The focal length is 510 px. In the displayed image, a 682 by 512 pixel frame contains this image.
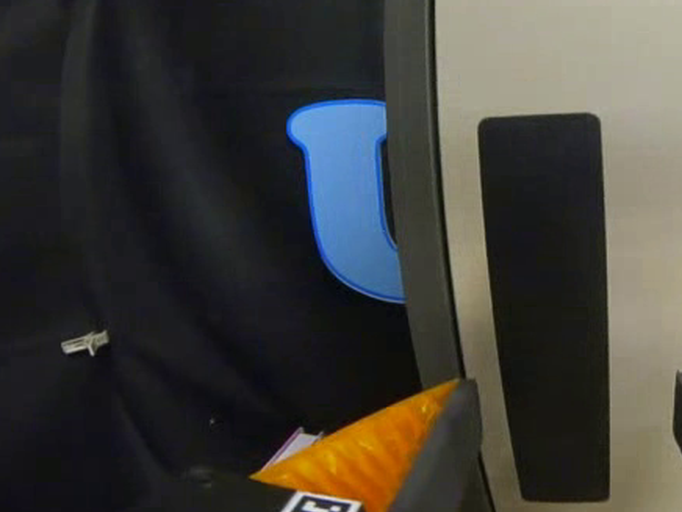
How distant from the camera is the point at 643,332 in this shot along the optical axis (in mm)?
137

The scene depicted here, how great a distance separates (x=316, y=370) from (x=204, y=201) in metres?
0.307

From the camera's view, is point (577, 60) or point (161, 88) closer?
point (577, 60)

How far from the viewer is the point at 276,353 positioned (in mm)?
753

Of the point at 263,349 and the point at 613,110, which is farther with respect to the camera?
the point at 263,349

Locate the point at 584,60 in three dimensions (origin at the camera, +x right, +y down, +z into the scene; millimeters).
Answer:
(63, -61, 118)

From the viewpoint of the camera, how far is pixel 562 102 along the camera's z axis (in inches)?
4.86

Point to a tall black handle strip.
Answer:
(545,304)

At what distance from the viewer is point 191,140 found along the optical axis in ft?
2.281

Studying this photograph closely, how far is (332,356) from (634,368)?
24.14 inches

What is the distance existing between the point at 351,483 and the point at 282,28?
2.086ft

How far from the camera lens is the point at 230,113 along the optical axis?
0.667m

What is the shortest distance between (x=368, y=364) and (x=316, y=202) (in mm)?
263

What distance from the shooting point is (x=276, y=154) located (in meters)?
0.664

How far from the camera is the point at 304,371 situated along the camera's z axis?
75.3 cm

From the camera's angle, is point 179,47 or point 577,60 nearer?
point 577,60

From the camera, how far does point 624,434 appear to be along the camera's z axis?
15.1 centimetres

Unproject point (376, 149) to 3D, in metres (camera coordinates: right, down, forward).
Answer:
(0.041, -0.148, 0.623)
